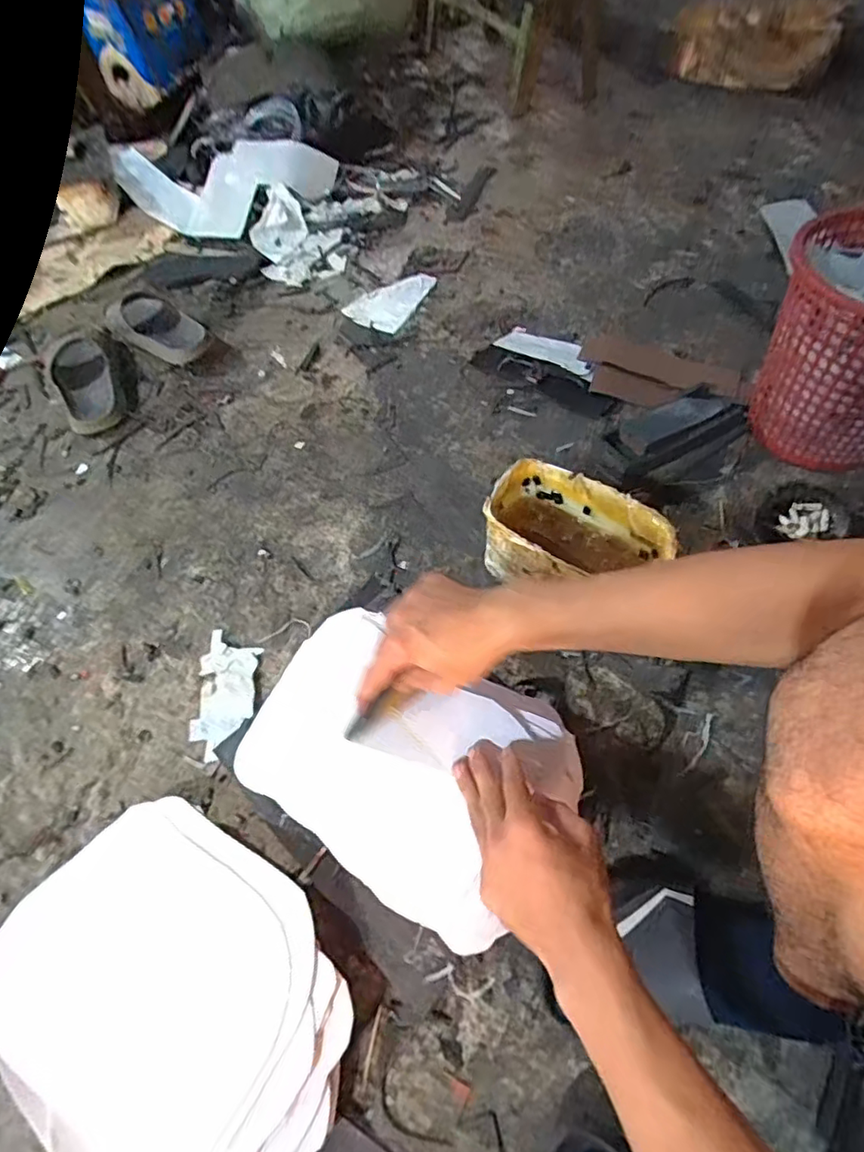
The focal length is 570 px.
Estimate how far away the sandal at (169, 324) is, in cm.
99.7
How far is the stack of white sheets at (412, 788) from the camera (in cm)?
51.1
